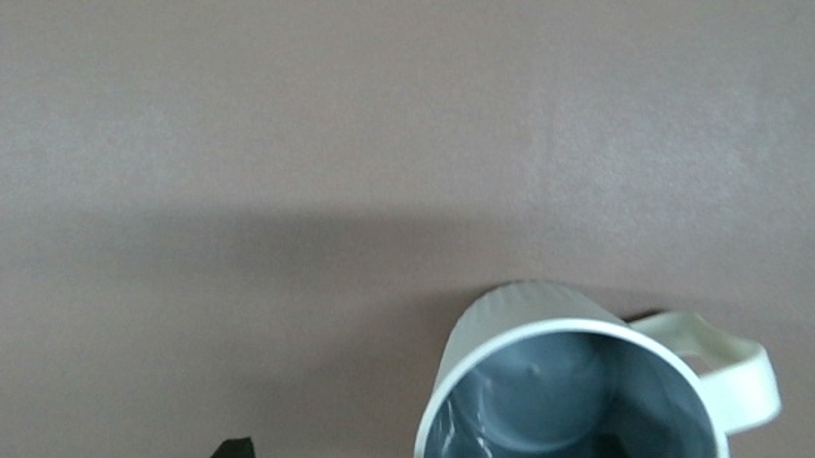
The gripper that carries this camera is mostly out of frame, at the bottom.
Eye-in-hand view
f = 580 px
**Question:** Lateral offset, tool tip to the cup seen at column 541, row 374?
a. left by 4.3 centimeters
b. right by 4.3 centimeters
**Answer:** b. right by 4.3 centimeters

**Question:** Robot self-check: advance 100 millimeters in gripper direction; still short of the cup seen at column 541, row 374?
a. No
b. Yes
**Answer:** a. No

